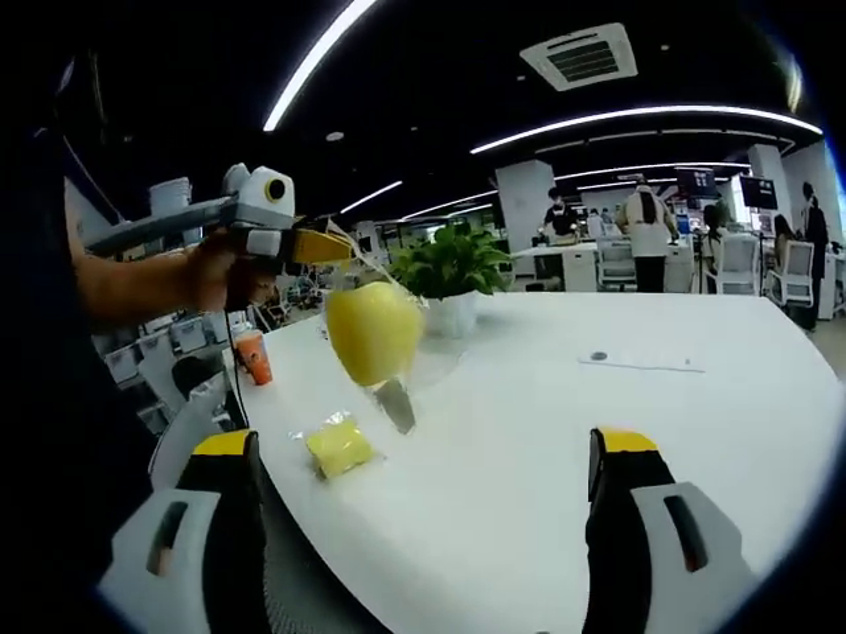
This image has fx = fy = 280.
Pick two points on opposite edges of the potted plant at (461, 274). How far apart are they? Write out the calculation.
Physical span ≈ 26.5 cm
Edges: (426, 297), (499, 250)
Span in the image = √((499 - 426)² + (297 - 250)²) = 87 px
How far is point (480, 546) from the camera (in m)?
0.203
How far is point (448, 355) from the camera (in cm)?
74.0
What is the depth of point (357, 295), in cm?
19.6
